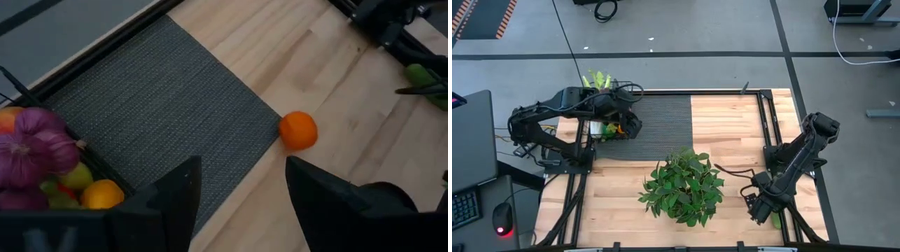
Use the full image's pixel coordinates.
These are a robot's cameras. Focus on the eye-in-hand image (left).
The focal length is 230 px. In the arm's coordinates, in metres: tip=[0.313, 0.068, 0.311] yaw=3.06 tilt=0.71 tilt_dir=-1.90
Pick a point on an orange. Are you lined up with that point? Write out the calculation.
Orange: pixel (298, 131)
Where the gripper would land if it went straight down: (195, 196)
Gap right in the picture: about 0.174 m
Gap up in the picture: about 0.112 m
Picture right, in the arm's axes = (cos(yaw), sin(yaw)) = (cos(3.06), sin(3.06)) = (-0.997, 0.082)
Picture up, in the arm's axes = (-sin(yaw), cos(yaw)) = (-0.082, -0.997)
Move = gap right * picture right + gap up * picture up = 0.174 * (-0.997, 0.082) + 0.112 * (-0.082, -0.997) = (-0.183, -0.097) m
Goal = tip + move = (0.313, 0.068) + (-0.183, -0.097) = (0.130, -0.029) m
Length of the move = sqrt((-0.183)^2 + (-0.097)^2) = 0.207 m
Lined up (within 0.02 m)? 0.207 >= 0.02, so no
